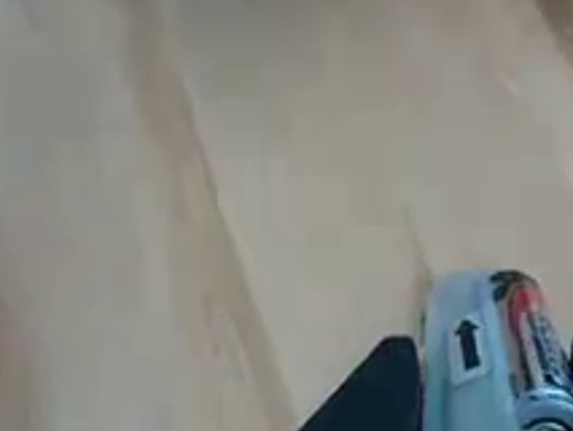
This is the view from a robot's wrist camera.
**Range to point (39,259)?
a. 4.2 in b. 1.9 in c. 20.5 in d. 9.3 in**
d. 9.3 in

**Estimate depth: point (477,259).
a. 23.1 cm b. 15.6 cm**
a. 23.1 cm

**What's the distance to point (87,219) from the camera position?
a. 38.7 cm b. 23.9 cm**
b. 23.9 cm

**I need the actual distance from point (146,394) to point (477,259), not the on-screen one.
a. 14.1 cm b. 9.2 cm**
b. 9.2 cm

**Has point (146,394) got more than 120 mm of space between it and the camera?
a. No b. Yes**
b. Yes

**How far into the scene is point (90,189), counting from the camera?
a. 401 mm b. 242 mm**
b. 242 mm

